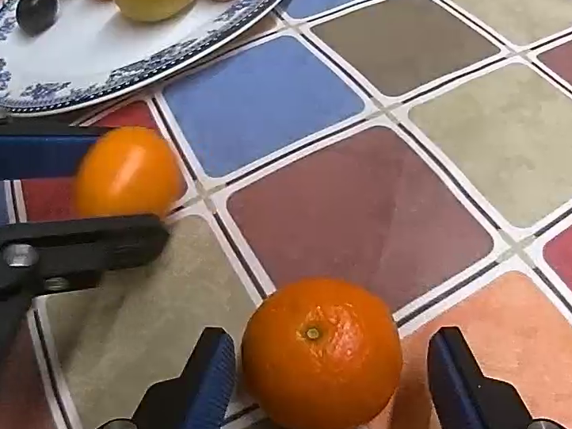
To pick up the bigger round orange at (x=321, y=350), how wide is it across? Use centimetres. 3.7 cm
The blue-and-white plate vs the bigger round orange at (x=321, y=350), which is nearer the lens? the bigger round orange
